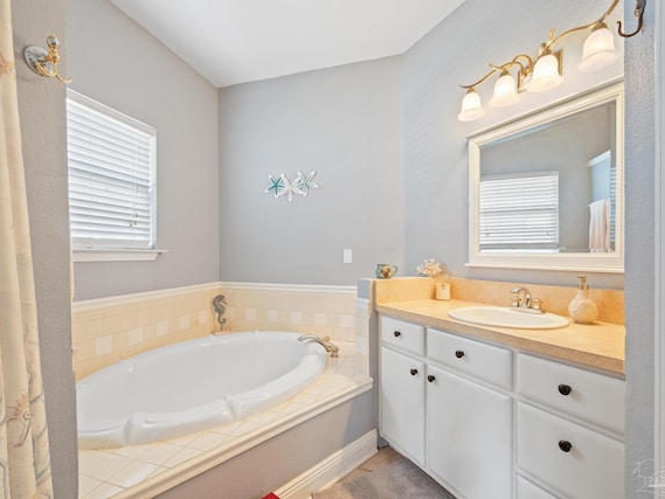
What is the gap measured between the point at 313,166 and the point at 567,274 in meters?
1.90

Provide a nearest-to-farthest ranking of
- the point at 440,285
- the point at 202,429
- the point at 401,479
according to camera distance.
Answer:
the point at 202,429 < the point at 401,479 < the point at 440,285

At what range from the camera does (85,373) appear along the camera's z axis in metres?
1.70

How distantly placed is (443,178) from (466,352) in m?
1.24

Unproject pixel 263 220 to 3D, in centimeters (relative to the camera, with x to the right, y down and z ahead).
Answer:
(-63, -26, 273)

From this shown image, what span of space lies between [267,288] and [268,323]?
1.01 ft

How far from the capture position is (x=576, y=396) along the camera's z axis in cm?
97

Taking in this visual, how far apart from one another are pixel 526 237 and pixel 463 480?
4.03ft

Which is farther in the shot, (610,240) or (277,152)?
(277,152)

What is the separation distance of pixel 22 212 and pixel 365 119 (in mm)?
2352

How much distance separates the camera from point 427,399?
1.53m

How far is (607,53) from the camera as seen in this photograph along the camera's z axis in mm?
1272

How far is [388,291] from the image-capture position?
75.4 inches

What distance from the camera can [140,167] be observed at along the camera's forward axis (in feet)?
6.96

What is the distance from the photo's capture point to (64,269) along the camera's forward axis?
2.47 ft

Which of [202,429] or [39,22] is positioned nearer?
[39,22]

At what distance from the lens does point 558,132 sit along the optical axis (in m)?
1.54

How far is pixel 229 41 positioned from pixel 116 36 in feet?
2.37

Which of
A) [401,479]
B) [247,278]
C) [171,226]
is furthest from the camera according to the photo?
[247,278]

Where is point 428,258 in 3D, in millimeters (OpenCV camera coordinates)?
(691, 68, 2221)

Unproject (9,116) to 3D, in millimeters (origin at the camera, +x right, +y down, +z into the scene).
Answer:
(-624, -257, 569)

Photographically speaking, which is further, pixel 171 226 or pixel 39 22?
pixel 171 226

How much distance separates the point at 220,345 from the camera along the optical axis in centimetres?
229
